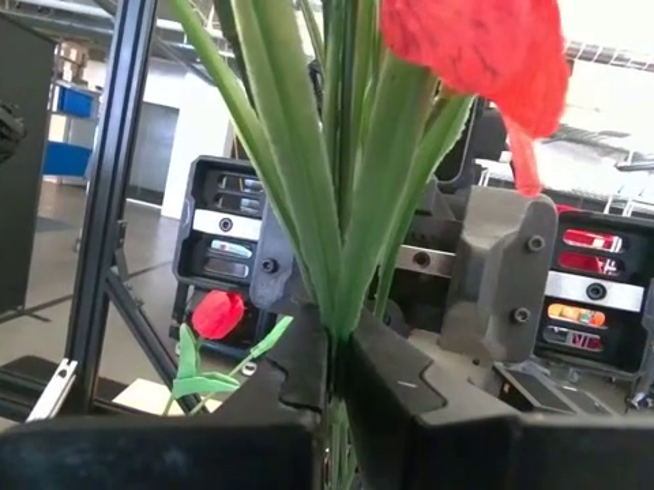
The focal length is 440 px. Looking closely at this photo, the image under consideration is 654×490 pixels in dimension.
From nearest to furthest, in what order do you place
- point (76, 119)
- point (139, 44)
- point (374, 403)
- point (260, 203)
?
point (374, 403) → point (260, 203) → point (139, 44) → point (76, 119)

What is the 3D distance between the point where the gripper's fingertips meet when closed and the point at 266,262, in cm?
6.4

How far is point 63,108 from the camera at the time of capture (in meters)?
3.49

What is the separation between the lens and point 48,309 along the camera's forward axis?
2.79m

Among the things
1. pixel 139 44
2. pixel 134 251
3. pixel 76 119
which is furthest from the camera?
pixel 134 251

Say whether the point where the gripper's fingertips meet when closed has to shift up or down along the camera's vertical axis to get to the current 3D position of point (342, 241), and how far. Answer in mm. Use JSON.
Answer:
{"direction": "up", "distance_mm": 20}

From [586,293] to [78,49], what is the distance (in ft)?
14.72

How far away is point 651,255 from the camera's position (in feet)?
0.55

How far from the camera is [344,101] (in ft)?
0.30

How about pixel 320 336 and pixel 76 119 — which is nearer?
pixel 320 336

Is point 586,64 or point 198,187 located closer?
point 198,187

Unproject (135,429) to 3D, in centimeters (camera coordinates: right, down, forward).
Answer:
(-1.5, 1.4, 3.3)

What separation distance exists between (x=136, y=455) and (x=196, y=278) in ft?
0.55

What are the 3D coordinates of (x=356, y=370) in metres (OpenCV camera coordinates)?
(0.005, 0.024, 0.083)

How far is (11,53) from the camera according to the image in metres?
2.16

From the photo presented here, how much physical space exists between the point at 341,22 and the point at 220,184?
0.12 meters

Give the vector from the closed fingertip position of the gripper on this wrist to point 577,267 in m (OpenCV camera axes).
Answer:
(0.092, -0.011, 0.063)

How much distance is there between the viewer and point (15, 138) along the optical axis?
1.991ft

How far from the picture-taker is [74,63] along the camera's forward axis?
3.62 meters

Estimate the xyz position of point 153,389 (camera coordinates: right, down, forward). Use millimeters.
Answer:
(-283, 236, 691)

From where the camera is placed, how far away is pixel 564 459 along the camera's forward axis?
3.7cm

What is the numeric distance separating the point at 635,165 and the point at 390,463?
16.708 ft

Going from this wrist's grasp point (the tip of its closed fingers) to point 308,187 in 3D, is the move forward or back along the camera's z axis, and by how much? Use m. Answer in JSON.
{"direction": "back", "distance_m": 0.021}

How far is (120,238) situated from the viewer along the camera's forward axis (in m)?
0.51

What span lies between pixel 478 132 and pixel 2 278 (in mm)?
2994

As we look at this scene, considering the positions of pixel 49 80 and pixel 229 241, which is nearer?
pixel 229 241

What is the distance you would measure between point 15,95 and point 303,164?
2860 mm
